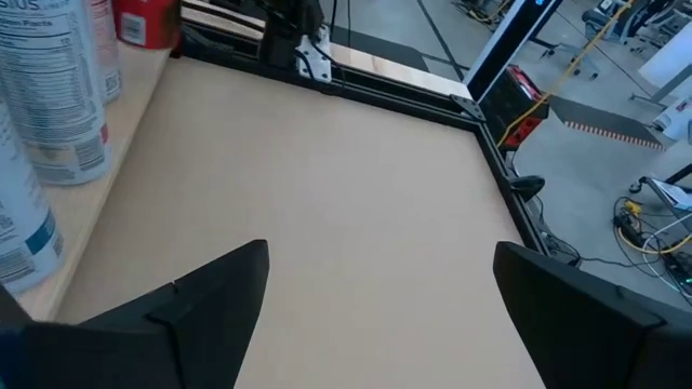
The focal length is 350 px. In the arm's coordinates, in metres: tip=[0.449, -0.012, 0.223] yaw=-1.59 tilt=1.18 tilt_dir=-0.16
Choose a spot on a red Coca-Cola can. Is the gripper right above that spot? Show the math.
Red Coca-Cola can: pixel (147, 17)
Spot straight below the gripper: below the picture
Error right in the picture ≈ -0.178 m
Error up in the picture ≈ 0.266 m
Picture right, in the arm's axes = (cos(yaw), sin(yaw)) = (cos(-1.59), sin(-1.59)) = (-0.019, -1.000)
Picture up, in the arm's axes = (-sin(yaw), cos(yaw)) = (1.000, -0.019)
Move = error right · picture right + error up · picture up = -0.178 · (-0.019, -1.000) + 0.266 · (1.000, -0.019) = (0.269, 0.173) m
New position = tip + move = (0.449, -0.012) + (0.269, 0.173) = (0.718, 0.161) m
Length of the move = √(0.269² + 0.173²) = 0.320 m
Lined up (within 0.02 m)? 0.320 ≥ 0.02, so no
